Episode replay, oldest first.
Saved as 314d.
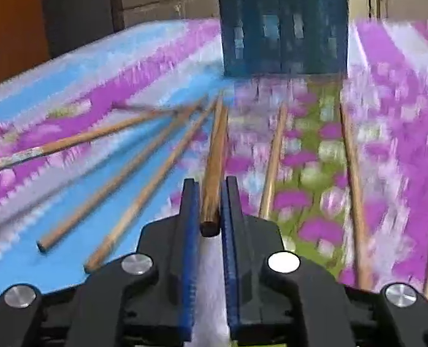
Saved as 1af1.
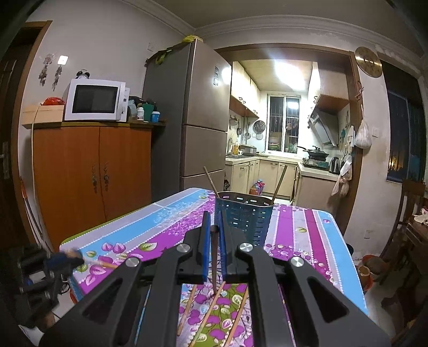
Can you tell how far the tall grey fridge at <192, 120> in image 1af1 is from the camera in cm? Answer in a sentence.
From the lens, the tall grey fridge at <192, 120> in image 1af1 is about 105.4 cm away.
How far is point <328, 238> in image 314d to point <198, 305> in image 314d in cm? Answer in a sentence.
The distance of point <328, 238> in image 314d from point <198, 305> in image 314d is about 7.3 cm.
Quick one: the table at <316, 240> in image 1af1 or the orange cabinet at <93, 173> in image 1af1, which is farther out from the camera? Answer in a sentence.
Of the orange cabinet at <93, 173> in image 1af1 and the table at <316, 240> in image 1af1, the one farther from the camera is the orange cabinet.
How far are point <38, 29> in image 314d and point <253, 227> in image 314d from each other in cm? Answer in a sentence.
The straight-line distance between point <38, 29> in image 314d and point <253, 227> in image 314d is 113.4 cm.
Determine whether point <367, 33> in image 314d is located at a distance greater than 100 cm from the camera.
no
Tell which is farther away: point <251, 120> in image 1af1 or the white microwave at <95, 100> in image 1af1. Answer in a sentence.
Comparing the white microwave at <95, 100> in image 1af1 and point <251, 120> in image 1af1, the more distant object is point <251, 120> in image 1af1.
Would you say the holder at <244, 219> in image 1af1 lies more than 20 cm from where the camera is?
yes
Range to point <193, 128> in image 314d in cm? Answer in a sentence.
Point <193, 128> in image 314d lies at roughly 30.6 cm from the camera.
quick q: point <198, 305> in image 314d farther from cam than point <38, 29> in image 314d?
no
